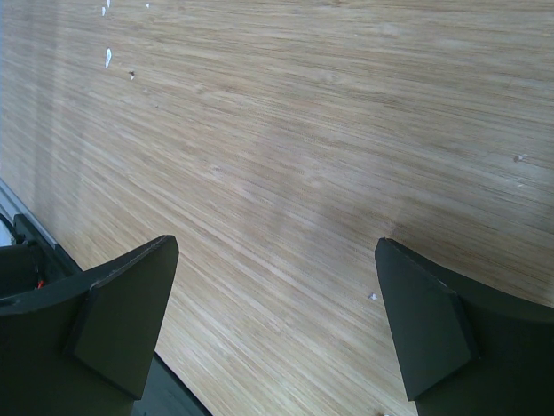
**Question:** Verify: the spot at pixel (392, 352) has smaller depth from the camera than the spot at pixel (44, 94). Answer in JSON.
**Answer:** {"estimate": true}

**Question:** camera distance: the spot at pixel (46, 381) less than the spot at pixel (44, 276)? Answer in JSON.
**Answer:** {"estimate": true}

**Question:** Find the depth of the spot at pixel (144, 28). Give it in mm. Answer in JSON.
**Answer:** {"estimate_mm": 267}

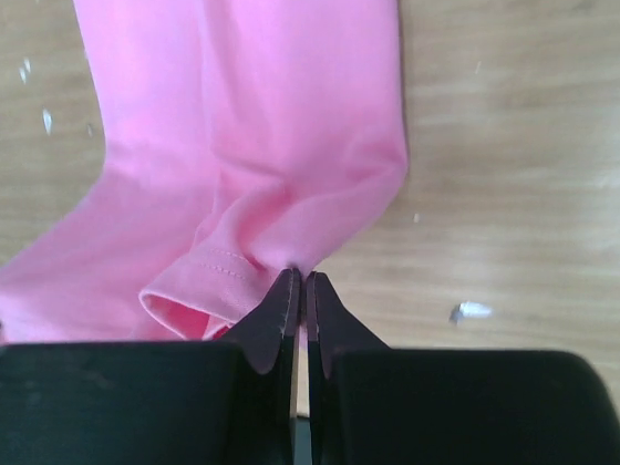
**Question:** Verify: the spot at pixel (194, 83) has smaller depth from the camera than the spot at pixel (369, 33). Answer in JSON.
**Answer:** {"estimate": false}

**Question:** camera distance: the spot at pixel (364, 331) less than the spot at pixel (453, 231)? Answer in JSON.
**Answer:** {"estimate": true}

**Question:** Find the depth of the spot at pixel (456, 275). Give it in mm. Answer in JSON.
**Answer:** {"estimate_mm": 243}

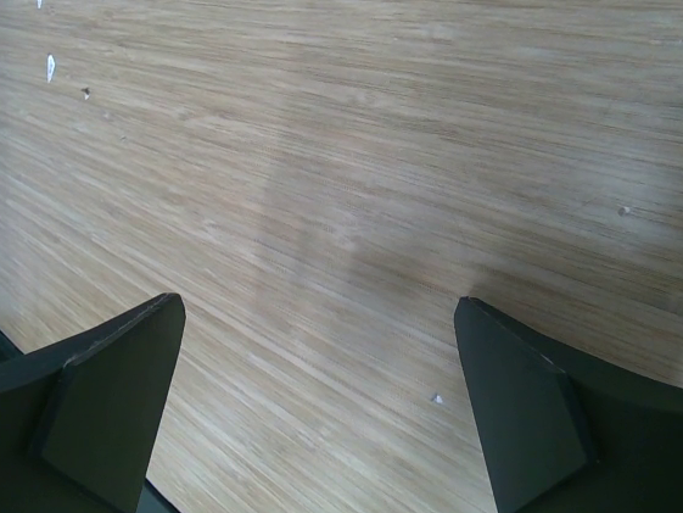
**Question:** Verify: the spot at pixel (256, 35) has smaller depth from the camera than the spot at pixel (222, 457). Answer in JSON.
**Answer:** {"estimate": true}

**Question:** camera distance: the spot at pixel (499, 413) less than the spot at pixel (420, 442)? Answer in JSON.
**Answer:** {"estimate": true}

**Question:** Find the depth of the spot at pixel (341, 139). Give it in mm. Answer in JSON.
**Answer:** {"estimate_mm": 172}

